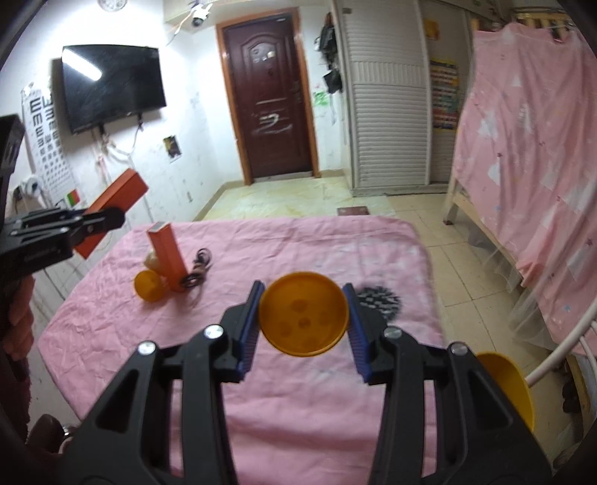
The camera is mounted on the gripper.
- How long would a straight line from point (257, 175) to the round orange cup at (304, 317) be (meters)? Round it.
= 2.80
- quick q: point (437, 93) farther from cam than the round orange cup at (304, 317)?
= yes
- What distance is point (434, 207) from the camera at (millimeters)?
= 1790
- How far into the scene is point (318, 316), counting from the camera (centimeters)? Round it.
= 10
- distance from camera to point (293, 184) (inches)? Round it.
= 101
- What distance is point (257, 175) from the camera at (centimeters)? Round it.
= 274
